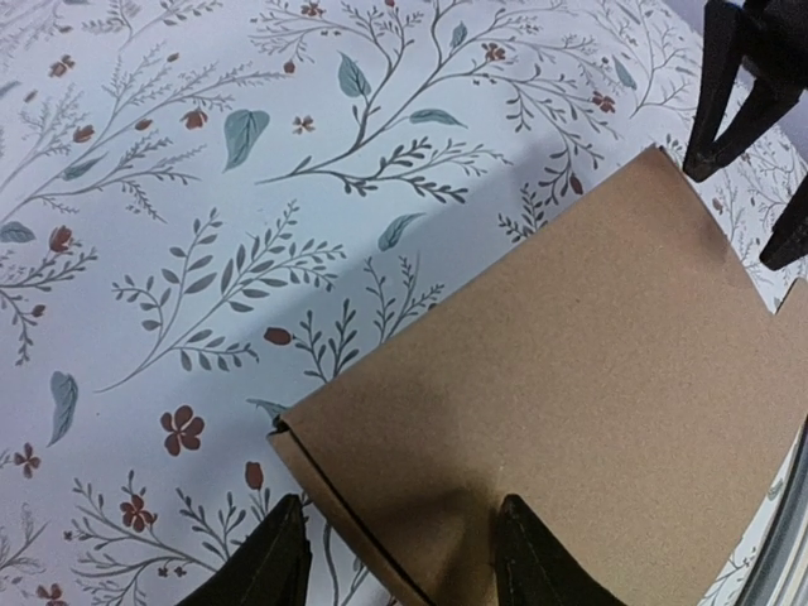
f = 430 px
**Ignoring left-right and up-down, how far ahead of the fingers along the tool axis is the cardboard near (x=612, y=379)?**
29 mm

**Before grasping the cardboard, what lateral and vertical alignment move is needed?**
right: 60 mm, up: 18 mm

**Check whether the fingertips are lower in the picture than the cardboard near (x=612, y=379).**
yes

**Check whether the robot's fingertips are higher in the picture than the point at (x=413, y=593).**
yes

